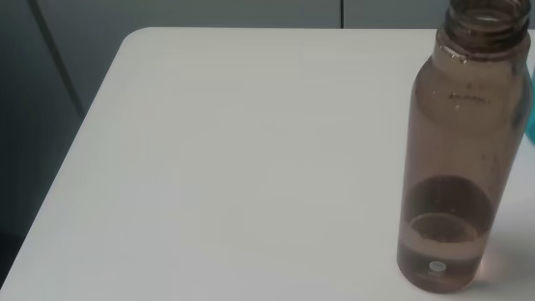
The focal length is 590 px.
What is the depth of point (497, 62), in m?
0.284
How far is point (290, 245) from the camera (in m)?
0.457
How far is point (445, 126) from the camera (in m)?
0.314
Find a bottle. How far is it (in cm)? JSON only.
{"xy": [470, 109], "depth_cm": 30.2}
